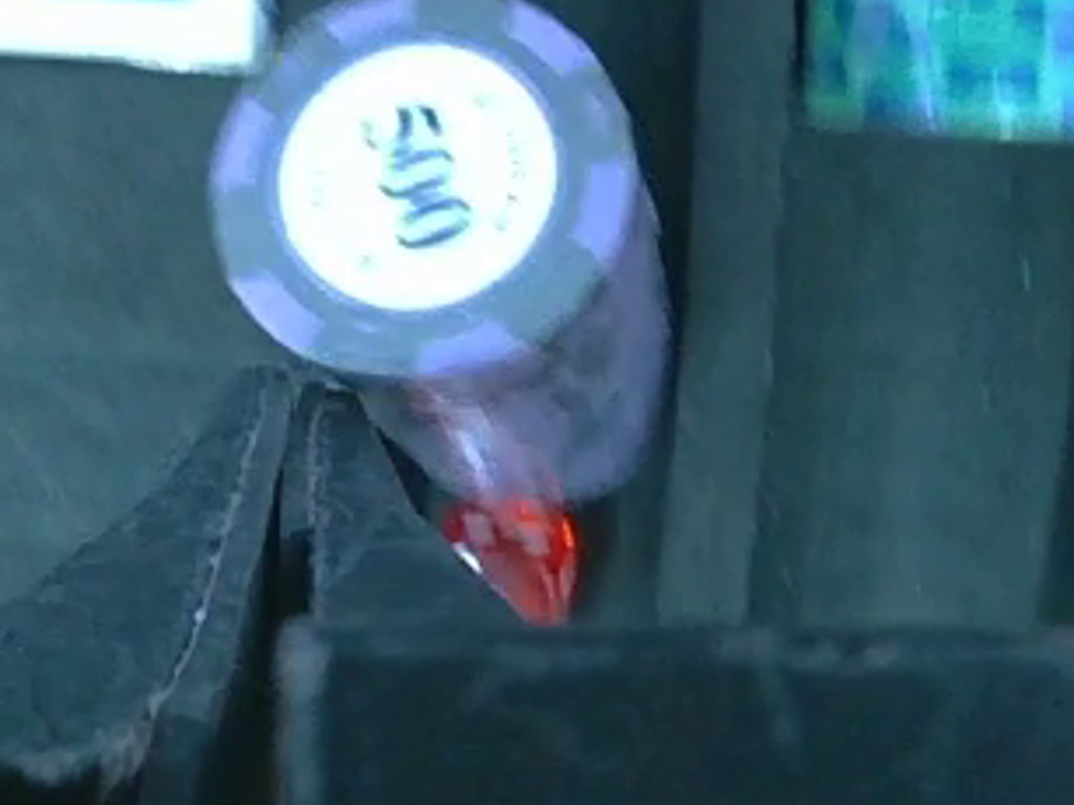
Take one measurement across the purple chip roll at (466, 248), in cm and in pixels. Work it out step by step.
Real size: about 3.6 cm
Edge pixels: (350, 382), (610, 84)
Size in the image = sqrt((610 - 350)^2 + (382 - 84)^2) = 395 px
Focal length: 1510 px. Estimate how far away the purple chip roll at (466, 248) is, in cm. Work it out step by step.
Depth = focal length * real size / size in the image = 1510 * 3.6 / 395 = 13.8 cm
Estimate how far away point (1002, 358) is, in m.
0.195
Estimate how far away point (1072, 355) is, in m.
0.193
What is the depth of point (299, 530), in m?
0.101
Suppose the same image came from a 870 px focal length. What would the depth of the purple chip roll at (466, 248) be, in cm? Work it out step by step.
Depth = focal length * real size / size in the image = 870 * 3.6 / 395 = 7.9 cm
